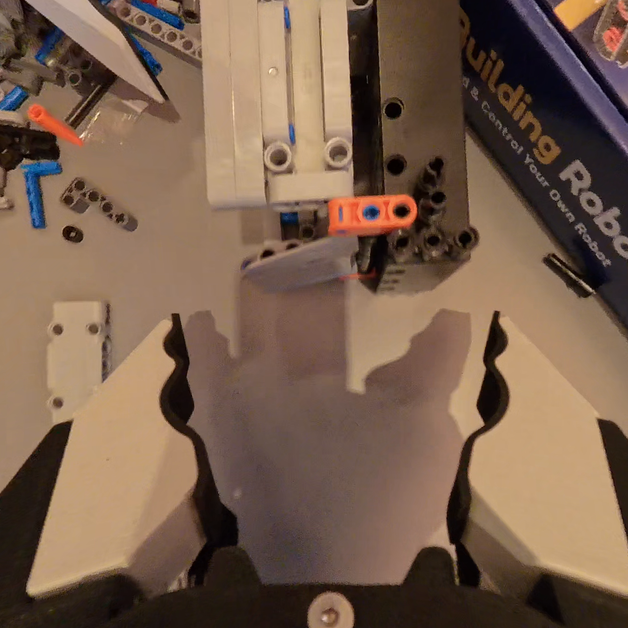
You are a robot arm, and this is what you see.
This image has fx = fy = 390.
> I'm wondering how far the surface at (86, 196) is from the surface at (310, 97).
about 124 mm
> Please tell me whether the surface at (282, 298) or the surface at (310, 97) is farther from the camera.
the surface at (282, 298)
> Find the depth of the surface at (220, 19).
about 115 mm
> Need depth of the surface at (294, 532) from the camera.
about 168 mm
